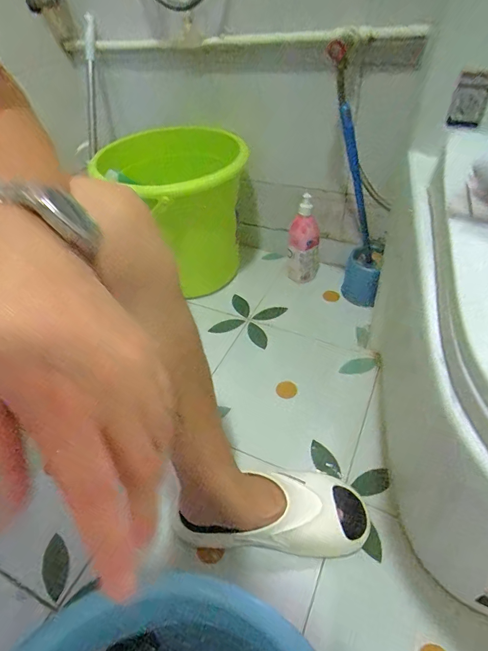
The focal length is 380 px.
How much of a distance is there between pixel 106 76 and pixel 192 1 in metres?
0.36

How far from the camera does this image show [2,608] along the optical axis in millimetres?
514

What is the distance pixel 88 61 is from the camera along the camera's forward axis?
0.95 m

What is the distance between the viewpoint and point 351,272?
91.1 centimetres

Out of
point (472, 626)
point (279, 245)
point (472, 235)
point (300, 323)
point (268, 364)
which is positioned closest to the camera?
point (472, 235)

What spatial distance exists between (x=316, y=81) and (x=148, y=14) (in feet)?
1.54

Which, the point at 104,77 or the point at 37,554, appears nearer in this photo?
the point at 37,554

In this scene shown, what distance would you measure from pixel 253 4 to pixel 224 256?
49.6 centimetres

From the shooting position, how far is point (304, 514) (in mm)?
518

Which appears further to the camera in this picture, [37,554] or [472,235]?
[37,554]

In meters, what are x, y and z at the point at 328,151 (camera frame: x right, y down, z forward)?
(0.176, -0.360, 0.797)

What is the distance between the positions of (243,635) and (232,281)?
71.4cm

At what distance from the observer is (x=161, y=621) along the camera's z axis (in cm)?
41.8

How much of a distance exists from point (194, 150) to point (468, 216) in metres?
0.74

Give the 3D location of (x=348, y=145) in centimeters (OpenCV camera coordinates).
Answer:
(19.3, -33.4, 71.2)

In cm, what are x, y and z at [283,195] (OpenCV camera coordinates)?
(9.6, -31.1, 92.0)

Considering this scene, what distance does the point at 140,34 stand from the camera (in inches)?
35.93

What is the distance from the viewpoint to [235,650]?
39.2cm

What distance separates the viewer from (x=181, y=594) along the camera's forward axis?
42.0 centimetres

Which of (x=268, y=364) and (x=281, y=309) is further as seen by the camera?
(x=281, y=309)

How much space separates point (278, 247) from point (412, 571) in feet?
2.33

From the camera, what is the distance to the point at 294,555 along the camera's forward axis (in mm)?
535

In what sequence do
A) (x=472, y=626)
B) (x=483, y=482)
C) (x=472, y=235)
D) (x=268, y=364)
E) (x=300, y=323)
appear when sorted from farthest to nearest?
(x=300, y=323)
(x=268, y=364)
(x=483, y=482)
(x=472, y=626)
(x=472, y=235)
